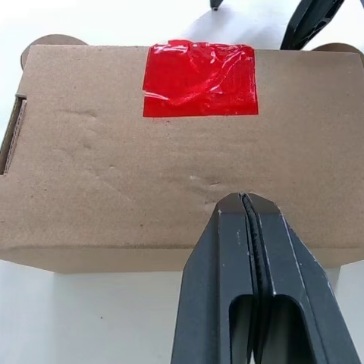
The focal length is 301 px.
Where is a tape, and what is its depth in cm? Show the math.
Pixel: (199, 79)
Opposite edges: (144, 78), (255, 78)
Apparent span = 255 - 144 = 111 px
True span ≈ 4.7 cm
Distance = focal length × true span / apparent span = 301 × 4.7 / 111 = 12.7 cm
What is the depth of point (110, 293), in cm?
13.2
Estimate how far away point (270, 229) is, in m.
0.07
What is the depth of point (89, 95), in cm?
12.3
